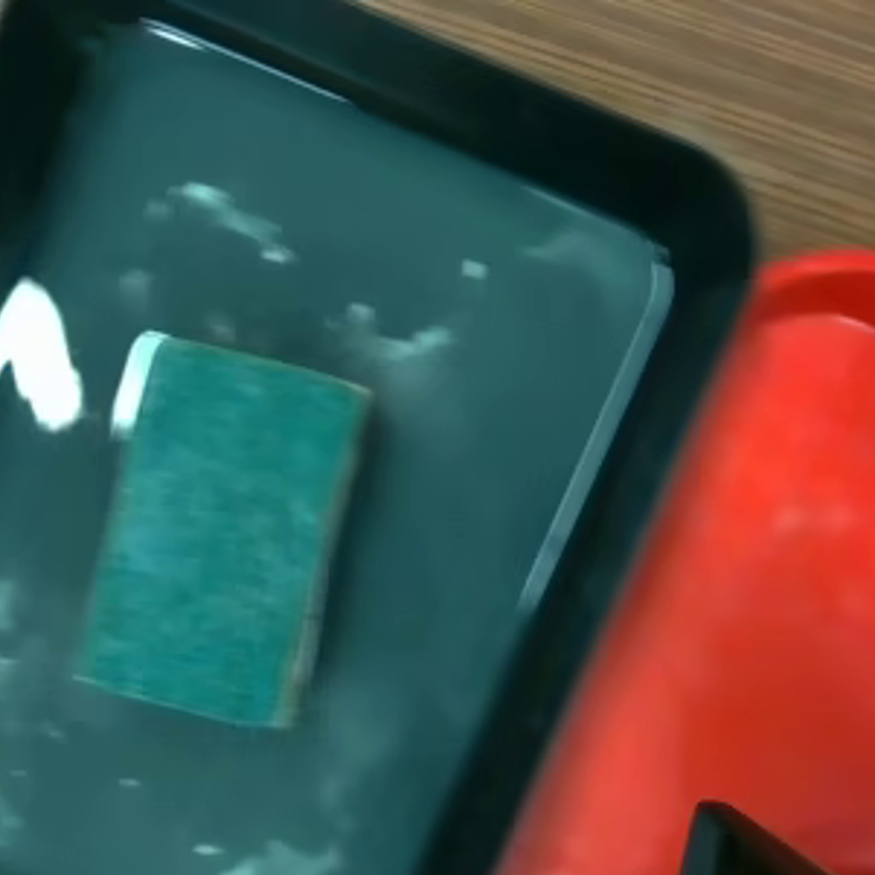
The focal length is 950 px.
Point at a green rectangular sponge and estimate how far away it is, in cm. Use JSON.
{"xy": [242, 454], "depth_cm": 23.2}
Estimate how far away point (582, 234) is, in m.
0.25
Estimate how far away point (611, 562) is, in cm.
23.1
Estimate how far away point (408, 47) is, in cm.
22.0
